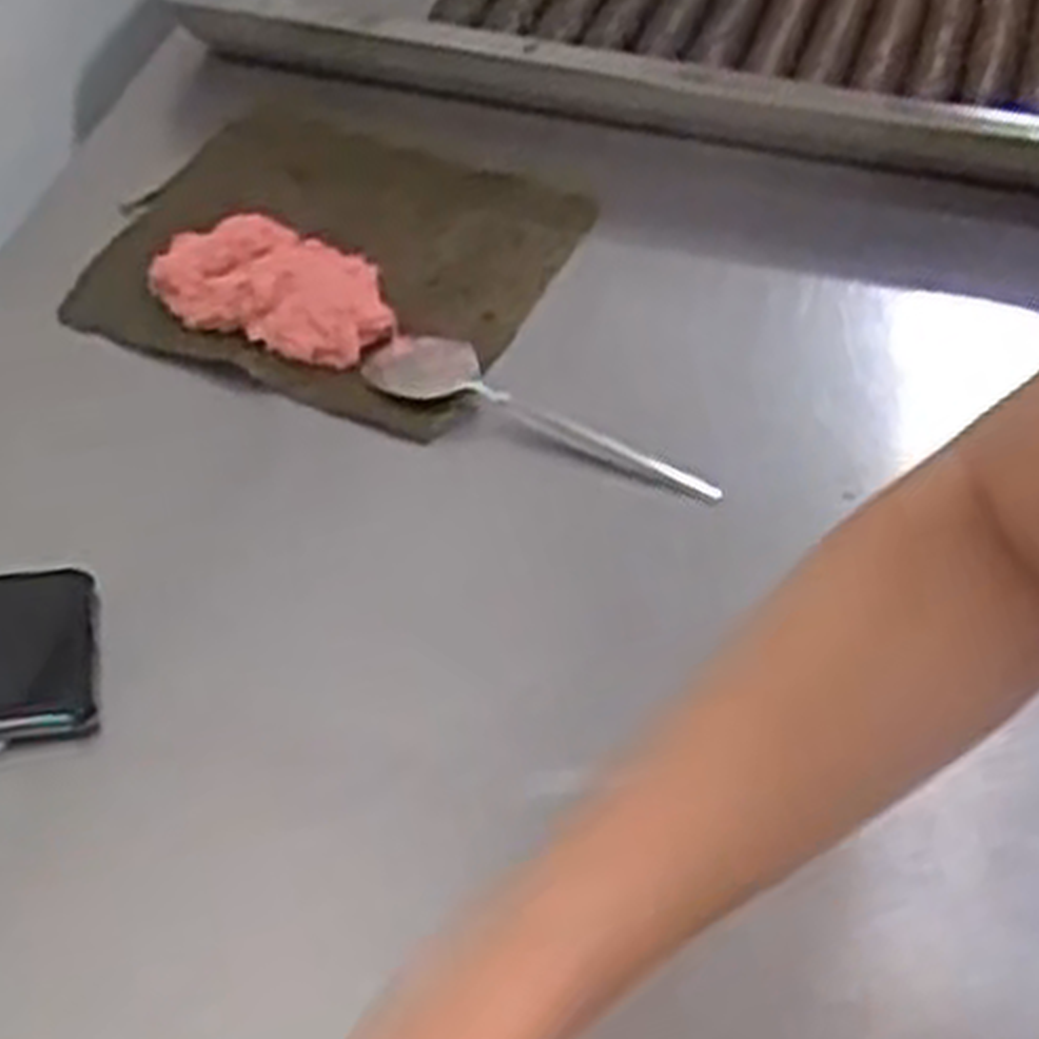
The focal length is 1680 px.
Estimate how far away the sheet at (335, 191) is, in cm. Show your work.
Opposite edges: (59, 322), (593, 205)
Actual size ≈ 25.5 cm
Apparent size = √((593 - 59)² + (322 - 205)²) = 547 px
Depth = focal length × actual size / apparent size = 1680 × 25.5 / 547 = 78.3 cm
